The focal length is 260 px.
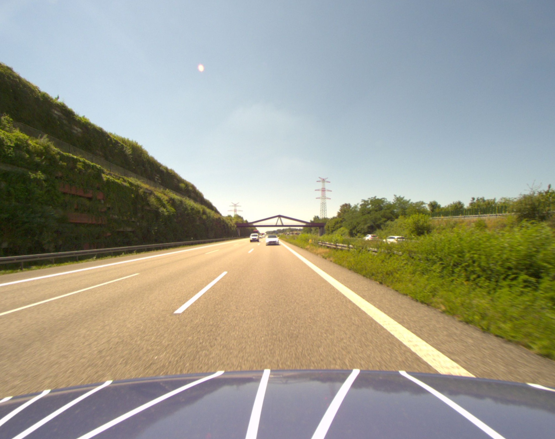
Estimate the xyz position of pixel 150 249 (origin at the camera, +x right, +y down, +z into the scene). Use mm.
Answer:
(-15599, 3669, 31478)

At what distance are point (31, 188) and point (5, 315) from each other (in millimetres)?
16392

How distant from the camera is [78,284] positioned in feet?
30.7

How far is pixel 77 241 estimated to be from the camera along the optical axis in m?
21.3

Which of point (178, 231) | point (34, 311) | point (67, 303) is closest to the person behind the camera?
point (34, 311)

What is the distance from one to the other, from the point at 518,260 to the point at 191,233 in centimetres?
5121

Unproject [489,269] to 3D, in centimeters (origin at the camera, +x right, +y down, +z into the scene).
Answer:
(418, 101, 532)

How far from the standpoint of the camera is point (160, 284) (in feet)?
29.7

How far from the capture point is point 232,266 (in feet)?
44.3

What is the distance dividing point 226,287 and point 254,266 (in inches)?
208

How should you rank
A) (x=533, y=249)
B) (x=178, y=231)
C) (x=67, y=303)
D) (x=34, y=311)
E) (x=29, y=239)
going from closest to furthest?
(x=533, y=249) → (x=34, y=311) → (x=67, y=303) → (x=29, y=239) → (x=178, y=231)

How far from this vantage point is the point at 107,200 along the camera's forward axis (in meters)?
26.6

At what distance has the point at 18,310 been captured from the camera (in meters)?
5.98

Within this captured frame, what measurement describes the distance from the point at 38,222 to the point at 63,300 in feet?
47.6

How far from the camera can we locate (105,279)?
10446 millimetres

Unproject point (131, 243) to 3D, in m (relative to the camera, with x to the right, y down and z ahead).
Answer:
(-16.67, 2.82, 29.08)

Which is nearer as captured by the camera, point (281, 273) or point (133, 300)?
point (133, 300)

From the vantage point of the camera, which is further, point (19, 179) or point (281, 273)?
point (19, 179)

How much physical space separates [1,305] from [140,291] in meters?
3.33

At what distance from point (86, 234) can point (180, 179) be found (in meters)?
48.6

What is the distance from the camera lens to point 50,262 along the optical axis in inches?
663

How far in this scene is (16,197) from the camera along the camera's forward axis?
16575 mm

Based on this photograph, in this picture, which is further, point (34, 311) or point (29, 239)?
point (29, 239)
